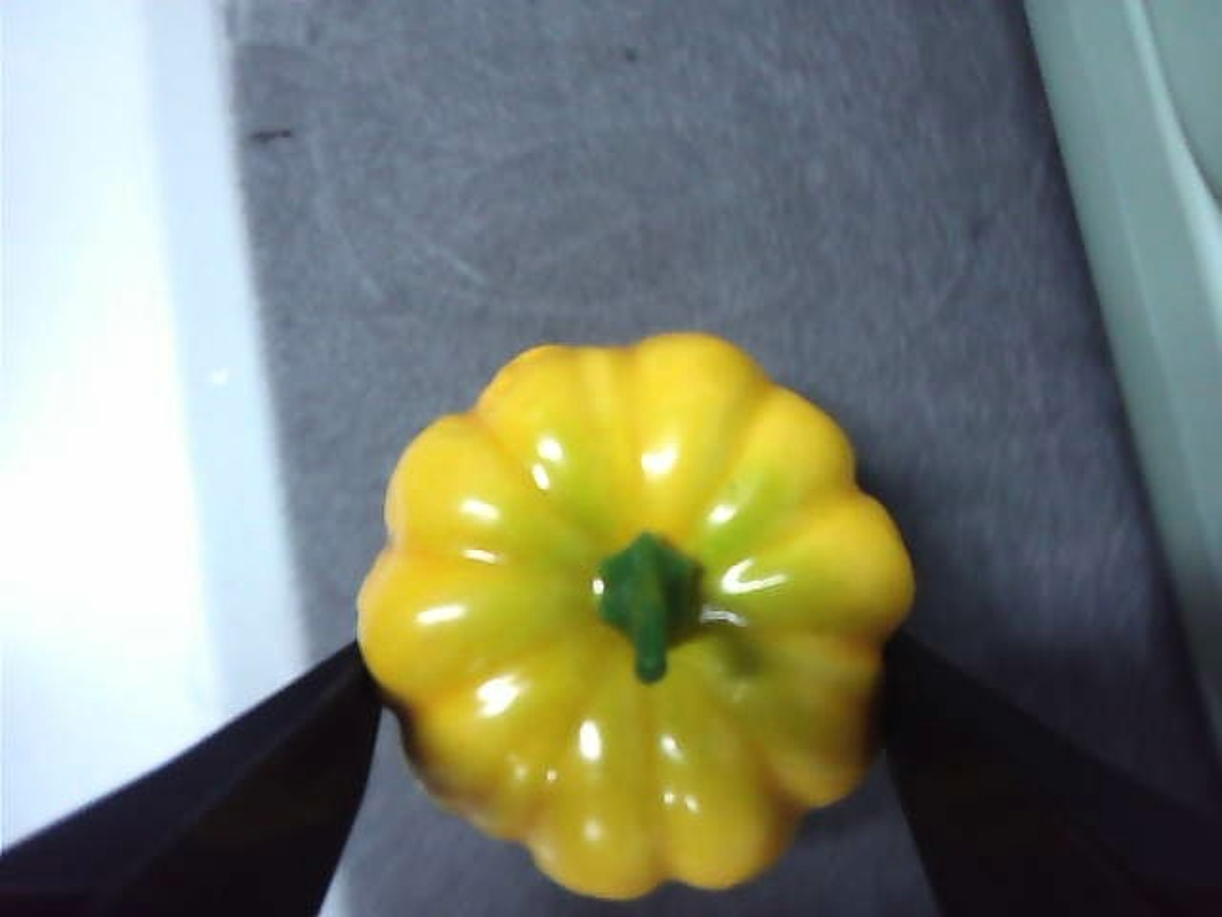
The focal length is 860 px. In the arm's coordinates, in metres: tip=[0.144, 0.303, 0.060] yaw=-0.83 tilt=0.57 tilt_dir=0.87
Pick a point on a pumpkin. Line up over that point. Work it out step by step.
Pumpkin: pixel (634, 608)
Spot straight below the gripper: (632, 662)
Error right in the image ≈ 0.003 m
Error up in the image ≈ 0.007 m
Image right, in the arm's axes = (cos(yaw), sin(yaw)) = (cos(-0.83), sin(-0.83)) = (0.675, -0.738)
Image up, in the arm's axes = (-sin(yaw), cos(yaw)) = (0.738, 0.675)
Move = error right · image right + error up · image up = 0.003 · (0.675, -0.738) + 0.007 · (0.738, 0.675) = (0.007, 0.003) m
Target = tip + move = (0.144, 0.303) + (0.007, 0.003) = (0.151, 0.306) m
Distance to move = √(0.007² + 0.003²) = 0.008 m
Lined up to begin with (within 0.02 m)? 0.008 < 0.02, so yes
